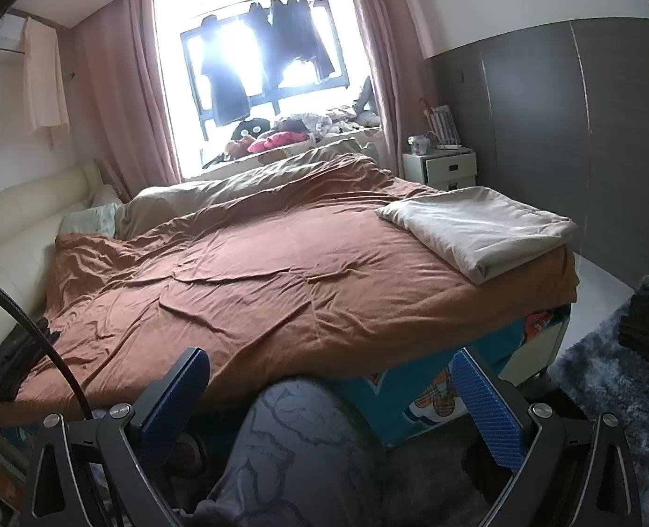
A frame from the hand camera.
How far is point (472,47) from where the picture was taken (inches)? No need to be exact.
roughly 58 inches

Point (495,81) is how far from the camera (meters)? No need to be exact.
roughly 1.47 meters

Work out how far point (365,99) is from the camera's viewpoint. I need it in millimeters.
roughly 2349 millimeters

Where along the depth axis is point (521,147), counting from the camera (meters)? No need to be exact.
roughly 1.52 meters

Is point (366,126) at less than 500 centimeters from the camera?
yes

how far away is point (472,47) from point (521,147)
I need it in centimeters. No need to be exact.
roughly 82 centimeters

